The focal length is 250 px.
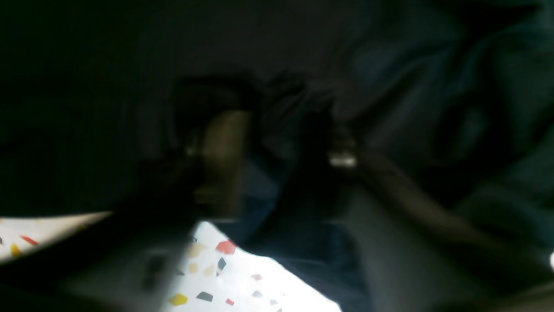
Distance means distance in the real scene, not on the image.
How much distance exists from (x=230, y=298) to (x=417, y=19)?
21.5 centimetres

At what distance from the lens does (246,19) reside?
12.9cm

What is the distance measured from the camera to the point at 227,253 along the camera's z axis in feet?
0.587

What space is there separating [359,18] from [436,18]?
41 millimetres

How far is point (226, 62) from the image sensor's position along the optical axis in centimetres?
13.3

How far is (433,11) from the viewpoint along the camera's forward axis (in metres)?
0.130

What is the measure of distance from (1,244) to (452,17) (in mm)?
317

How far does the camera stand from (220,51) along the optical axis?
0.435 feet

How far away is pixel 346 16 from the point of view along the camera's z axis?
0.129m

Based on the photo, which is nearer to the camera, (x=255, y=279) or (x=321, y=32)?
(x=321, y=32)

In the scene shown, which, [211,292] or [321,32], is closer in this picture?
[321,32]

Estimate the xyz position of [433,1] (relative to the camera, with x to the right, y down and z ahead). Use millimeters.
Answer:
(81, -80, 129)

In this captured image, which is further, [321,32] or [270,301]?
[270,301]

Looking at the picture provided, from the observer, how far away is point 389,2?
128mm

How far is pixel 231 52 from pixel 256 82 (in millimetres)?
20

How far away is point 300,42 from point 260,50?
0.070 feet

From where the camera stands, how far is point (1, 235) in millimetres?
166

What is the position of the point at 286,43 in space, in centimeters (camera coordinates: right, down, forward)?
(0.5, -5.9, 13.2)

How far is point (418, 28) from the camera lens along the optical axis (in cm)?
13.0

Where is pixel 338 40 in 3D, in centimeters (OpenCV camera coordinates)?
(3.3, -6.1, 13.2)

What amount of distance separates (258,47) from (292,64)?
2.0 centimetres
